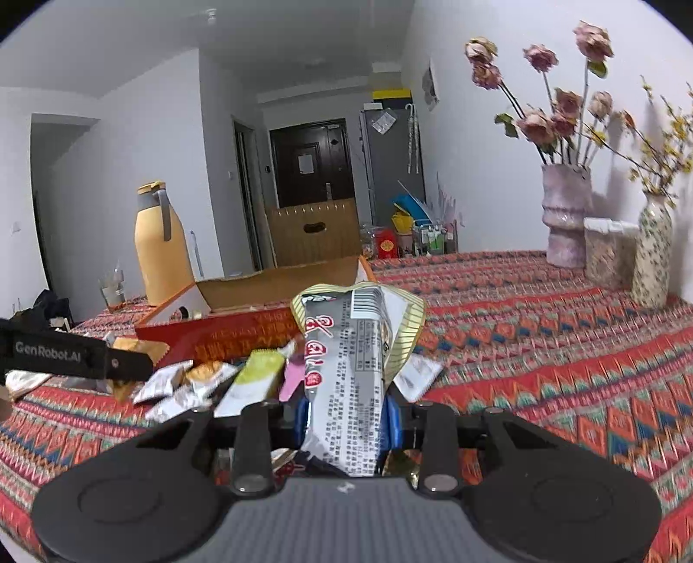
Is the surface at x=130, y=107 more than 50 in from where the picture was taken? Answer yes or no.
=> yes
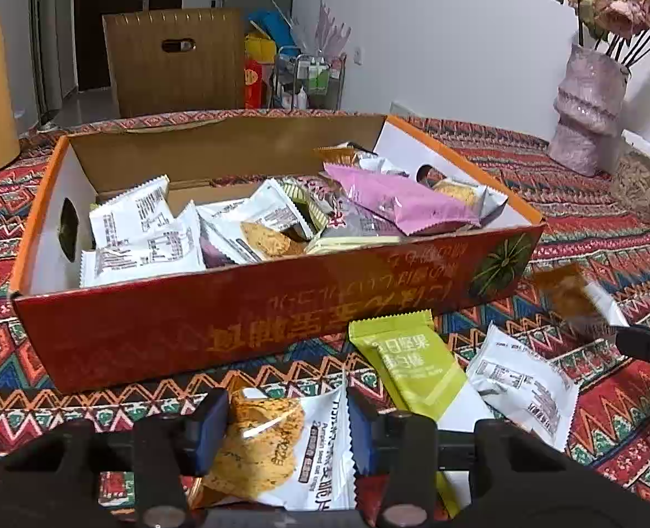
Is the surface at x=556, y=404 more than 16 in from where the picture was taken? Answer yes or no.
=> no
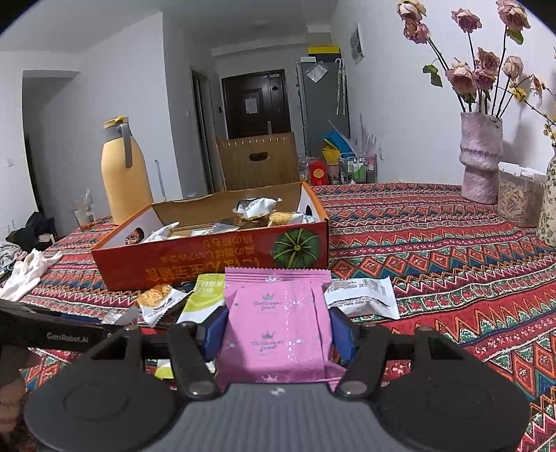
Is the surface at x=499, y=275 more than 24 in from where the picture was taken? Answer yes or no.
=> no
